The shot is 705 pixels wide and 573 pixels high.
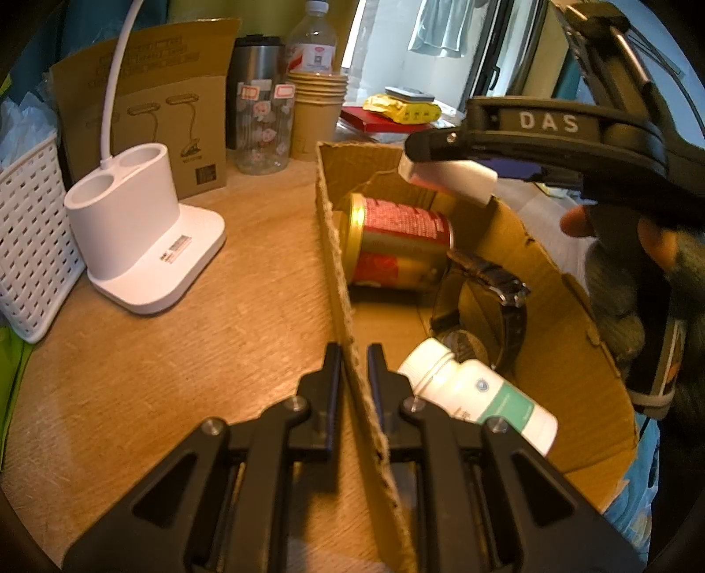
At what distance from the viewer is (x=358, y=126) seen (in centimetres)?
38.0

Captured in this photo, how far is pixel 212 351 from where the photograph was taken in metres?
0.132

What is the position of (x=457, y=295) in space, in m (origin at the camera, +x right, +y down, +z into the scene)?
(0.064, 0.007, 0.153)

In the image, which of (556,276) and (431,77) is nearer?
(556,276)

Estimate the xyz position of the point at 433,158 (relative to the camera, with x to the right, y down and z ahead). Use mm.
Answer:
(44, -67, 127)

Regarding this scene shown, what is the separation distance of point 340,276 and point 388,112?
0.397 m

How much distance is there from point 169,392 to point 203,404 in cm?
2.1

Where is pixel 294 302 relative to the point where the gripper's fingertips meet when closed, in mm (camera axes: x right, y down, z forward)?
(-35, -23, 35)

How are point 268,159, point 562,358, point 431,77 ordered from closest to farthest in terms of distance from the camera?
point 562,358
point 268,159
point 431,77

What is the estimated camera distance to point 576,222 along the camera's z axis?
0.331 ft

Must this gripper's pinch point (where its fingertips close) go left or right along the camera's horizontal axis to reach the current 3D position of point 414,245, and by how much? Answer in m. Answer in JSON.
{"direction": "right", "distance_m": 0.035}

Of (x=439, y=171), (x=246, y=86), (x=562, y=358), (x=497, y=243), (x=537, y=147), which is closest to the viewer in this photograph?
(x=537, y=147)

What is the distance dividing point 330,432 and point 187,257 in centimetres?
14.8

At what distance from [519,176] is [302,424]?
200mm

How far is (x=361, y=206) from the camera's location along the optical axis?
139 millimetres

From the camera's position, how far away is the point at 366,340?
0.152 metres

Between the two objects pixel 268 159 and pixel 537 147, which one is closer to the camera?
pixel 537 147

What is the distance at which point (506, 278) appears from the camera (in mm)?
111

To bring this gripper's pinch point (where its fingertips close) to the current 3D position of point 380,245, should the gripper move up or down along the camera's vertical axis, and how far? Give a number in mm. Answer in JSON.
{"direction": "up", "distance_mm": 55}

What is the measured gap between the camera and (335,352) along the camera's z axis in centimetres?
11.0

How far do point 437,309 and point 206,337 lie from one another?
13.7cm

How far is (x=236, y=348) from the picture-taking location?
0.448ft

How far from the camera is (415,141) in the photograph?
13.5 centimetres

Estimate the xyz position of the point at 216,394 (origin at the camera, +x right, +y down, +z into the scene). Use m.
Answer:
(-0.068, 0.056, 0.117)

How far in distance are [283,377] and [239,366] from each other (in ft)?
0.083

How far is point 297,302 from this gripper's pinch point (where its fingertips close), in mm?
53

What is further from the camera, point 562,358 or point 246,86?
point 246,86
